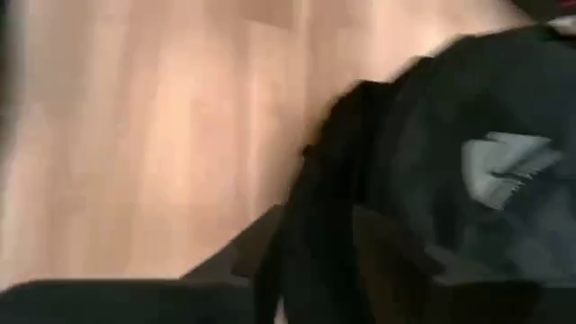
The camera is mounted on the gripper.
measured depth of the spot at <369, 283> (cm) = 8.8
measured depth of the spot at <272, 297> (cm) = 7.9
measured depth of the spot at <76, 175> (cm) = 17.6
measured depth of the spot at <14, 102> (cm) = 16.6
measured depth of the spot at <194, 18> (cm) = 21.7
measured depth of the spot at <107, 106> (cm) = 18.7
